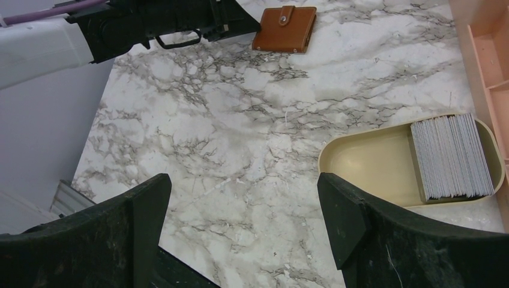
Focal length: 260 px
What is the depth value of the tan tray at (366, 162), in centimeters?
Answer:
Its depth is about 36.0 cm.
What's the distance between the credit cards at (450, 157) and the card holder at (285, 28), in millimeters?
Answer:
Around 319 mm.
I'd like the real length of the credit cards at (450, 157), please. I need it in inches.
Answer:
I make the credit cards at (450, 157) about 3.4 in.
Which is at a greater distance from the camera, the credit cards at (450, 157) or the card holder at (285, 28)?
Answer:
I'd go with the card holder.
